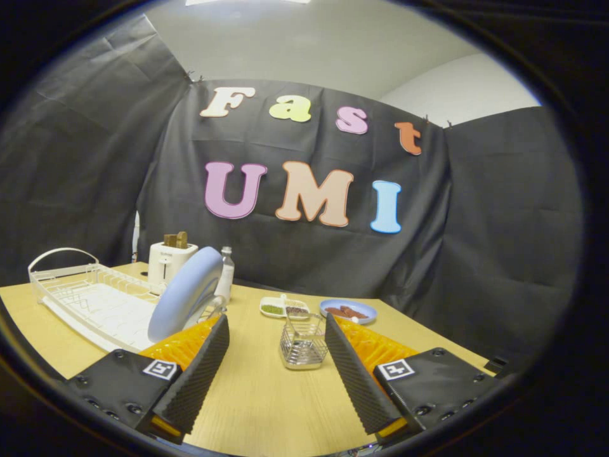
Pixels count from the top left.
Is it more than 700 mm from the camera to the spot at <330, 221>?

yep

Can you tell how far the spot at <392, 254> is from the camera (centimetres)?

103.0 cm

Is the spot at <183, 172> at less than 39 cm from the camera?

nope

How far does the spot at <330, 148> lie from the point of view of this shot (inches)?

42.2 in

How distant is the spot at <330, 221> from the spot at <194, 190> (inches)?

27.8 in

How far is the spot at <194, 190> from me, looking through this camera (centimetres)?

90.0 cm

